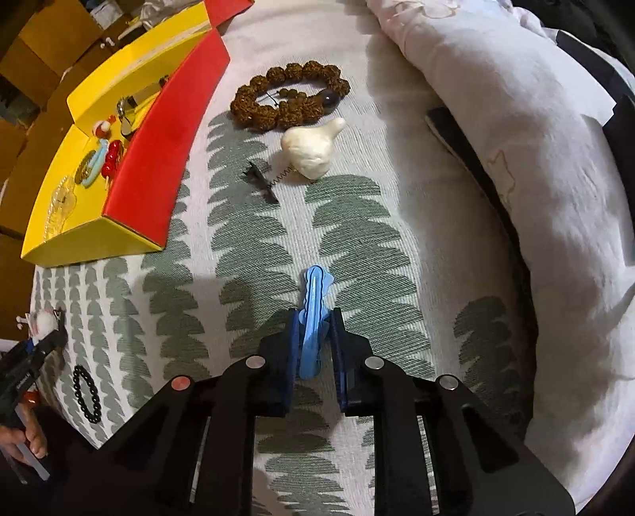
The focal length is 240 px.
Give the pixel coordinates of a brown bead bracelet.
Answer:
(290, 97)

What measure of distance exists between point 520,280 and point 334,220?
13.5cm

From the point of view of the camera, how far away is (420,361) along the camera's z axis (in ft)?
0.377

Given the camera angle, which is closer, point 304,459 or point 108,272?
point 304,459

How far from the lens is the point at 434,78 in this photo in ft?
0.421

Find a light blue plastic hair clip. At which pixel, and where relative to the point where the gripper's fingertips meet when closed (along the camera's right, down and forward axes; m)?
[314, 318], offset (-0.001, -0.007, -0.015)

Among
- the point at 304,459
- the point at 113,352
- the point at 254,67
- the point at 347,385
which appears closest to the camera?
the point at 347,385

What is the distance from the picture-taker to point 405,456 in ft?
0.127

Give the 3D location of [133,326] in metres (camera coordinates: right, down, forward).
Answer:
(-0.141, 0.056, 0.148)

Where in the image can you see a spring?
(281, 175)

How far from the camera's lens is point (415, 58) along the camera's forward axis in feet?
0.450

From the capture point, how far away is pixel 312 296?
0.398 ft

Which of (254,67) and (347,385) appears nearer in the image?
(347,385)

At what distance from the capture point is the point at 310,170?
0.425ft

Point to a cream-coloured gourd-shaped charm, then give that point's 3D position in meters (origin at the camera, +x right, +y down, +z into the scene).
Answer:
(312, 149), at (-0.001, -0.055, 0.121)

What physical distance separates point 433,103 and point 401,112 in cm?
3.4

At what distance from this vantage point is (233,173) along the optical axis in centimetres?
15.7

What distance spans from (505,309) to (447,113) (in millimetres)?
156

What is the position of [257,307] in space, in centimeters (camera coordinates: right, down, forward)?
(-3.1, 2.9, 13.3)

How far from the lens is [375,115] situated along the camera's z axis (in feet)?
0.536

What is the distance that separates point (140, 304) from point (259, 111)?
0.166m
